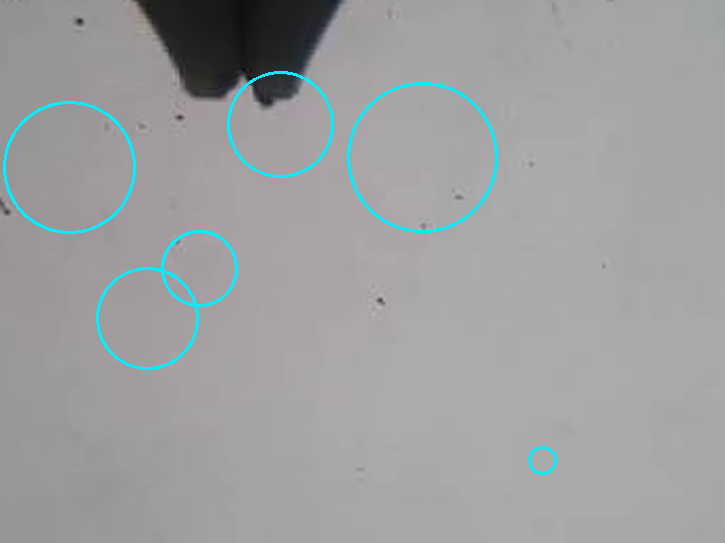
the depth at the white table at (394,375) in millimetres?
~428 mm
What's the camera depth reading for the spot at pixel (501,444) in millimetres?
~477 mm
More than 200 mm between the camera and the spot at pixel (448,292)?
Yes
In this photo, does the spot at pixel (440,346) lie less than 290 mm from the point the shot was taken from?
No
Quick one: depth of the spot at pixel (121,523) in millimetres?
~494 mm
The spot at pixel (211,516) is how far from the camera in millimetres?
~498 mm
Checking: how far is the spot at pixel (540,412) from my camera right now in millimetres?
~462 mm
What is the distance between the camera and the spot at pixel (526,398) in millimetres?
~453 mm
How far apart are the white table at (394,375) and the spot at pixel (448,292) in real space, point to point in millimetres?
~54 mm
